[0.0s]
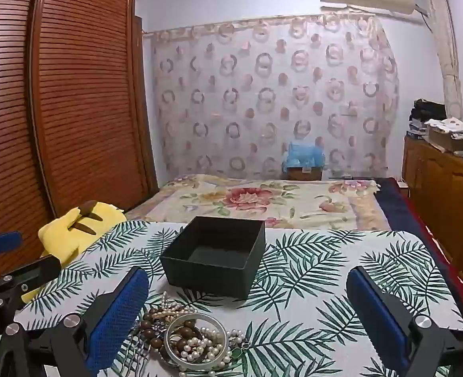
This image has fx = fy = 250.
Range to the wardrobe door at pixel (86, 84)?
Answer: It's roughly 0.96 meters from the lens.
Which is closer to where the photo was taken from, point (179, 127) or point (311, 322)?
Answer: Point (311, 322) is nearer.
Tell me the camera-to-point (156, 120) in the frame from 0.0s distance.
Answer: The camera is 2.38 meters from point (156, 120) in the frame from 0.0s.
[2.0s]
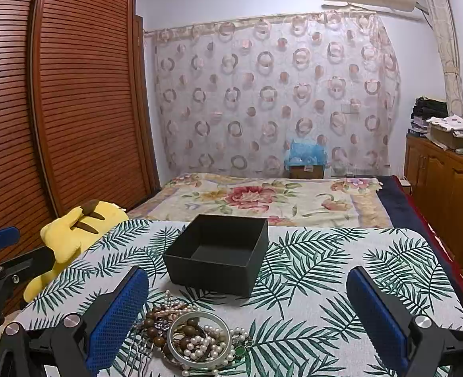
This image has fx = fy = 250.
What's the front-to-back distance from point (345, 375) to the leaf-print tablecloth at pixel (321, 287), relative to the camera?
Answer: About 0.13 meters.
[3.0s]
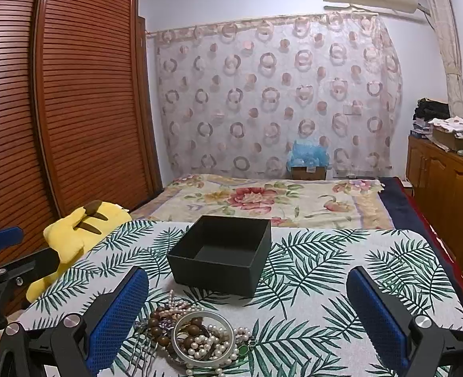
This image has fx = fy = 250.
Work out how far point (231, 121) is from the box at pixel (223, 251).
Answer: I get 1.96 meters.
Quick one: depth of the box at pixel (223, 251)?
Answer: I'd estimate 0.43 meters.
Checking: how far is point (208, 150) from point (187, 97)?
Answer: They're about 0.57 meters apart.
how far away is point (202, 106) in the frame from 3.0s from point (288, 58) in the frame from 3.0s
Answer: About 0.93 meters.
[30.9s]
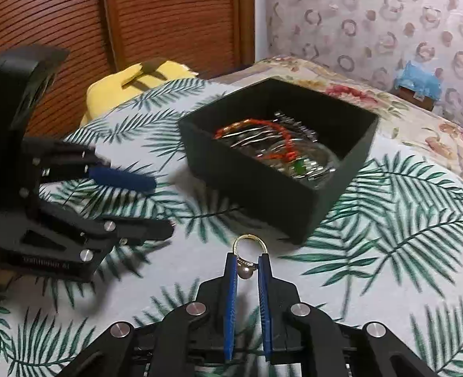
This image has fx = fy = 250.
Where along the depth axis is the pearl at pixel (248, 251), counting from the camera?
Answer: Its depth is about 0.17 meters.
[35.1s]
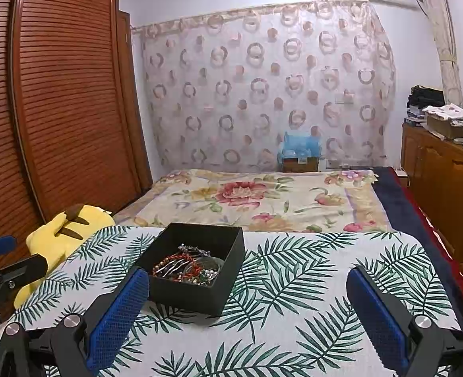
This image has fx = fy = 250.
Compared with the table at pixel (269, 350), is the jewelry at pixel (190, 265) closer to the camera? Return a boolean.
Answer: false
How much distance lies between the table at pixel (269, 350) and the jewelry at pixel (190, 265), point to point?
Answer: That's roughly 0.17 meters.
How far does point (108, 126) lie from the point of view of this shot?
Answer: 1.22 meters or so.
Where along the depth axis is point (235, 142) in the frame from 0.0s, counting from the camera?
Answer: The camera is 2.28 meters from point (235, 142) in the frame from 0.0s.
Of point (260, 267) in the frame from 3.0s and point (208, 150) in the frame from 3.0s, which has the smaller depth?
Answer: The closer one is point (260, 267) in the frame from 3.0s.
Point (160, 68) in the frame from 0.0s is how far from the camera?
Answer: About 2.19 meters from the camera.
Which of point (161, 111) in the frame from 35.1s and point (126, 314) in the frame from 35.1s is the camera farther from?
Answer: Point (161, 111) in the frame from 35.1s lies farther out.
